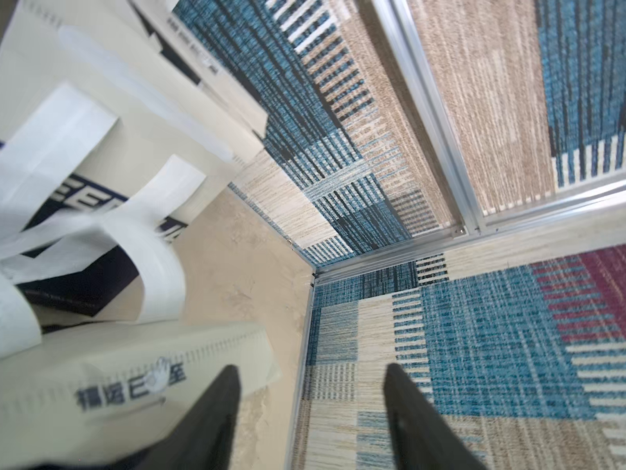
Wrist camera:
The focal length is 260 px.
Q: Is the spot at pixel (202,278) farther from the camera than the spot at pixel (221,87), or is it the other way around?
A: My answer is the spot at pixel (202,278).
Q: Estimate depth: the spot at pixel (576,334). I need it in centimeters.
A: It's 37.4 cm away.
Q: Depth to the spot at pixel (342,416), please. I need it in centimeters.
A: Somewhere near 52.0 cm.
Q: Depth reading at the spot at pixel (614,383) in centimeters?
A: About 33.0 cm.
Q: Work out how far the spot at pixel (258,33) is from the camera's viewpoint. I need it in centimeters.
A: 35.7 cm from the camera.
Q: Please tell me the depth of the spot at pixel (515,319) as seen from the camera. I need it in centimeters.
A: The spot at pixel (515,319) sits about 42.8 cm away.
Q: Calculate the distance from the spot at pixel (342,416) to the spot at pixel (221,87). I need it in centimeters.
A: My estimate is 55.9 cm.
